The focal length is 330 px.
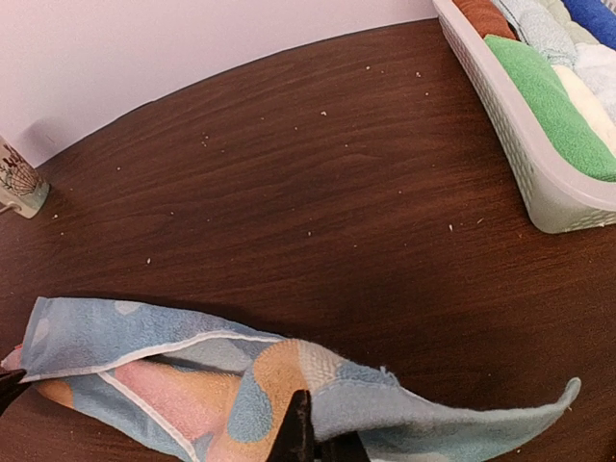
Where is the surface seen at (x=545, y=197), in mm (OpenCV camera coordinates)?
(133, -18, 154)

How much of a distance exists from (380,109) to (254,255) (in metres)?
0.18

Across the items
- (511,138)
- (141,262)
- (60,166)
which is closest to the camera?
(511,138)

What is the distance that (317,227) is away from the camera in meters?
0.25

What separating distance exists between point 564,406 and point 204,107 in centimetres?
46.5

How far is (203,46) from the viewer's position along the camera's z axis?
1.256ft

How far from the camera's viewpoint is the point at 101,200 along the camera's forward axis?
35.7 centimetres

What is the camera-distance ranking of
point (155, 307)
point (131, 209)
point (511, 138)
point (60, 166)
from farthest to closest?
1. point (60, 166)
2. point (131, 209)
3. point (155, 307)
4. point (511, 138)

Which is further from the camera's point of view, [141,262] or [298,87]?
[298,87]

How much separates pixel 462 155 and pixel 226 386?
0.25m

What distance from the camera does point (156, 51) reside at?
0.37m

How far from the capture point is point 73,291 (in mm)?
297

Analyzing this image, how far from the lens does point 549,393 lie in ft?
0.49

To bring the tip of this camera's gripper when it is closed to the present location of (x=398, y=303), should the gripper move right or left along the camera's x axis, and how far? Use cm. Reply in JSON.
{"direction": "right", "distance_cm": 5.5}

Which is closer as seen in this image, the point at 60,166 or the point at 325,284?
the point at 325,284

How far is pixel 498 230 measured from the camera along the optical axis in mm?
210

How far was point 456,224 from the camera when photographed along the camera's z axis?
222mm

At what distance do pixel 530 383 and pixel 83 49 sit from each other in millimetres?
615

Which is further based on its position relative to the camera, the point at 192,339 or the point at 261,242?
the point at 261,242

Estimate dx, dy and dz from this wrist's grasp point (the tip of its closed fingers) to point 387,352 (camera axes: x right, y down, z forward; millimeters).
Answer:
(45, 24, 101)

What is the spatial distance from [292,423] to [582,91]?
282 millimetres

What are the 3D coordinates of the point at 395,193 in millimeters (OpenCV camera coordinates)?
(64, -27, 248)

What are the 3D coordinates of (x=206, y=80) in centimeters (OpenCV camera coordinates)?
(-15.3, -21.4, 42.2)

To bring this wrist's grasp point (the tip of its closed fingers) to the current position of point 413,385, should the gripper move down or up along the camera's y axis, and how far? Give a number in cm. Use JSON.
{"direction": "down", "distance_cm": 4.2}

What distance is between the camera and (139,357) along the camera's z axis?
0.730ft

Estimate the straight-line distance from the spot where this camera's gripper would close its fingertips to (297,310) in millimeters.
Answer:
132

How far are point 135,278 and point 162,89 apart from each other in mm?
306
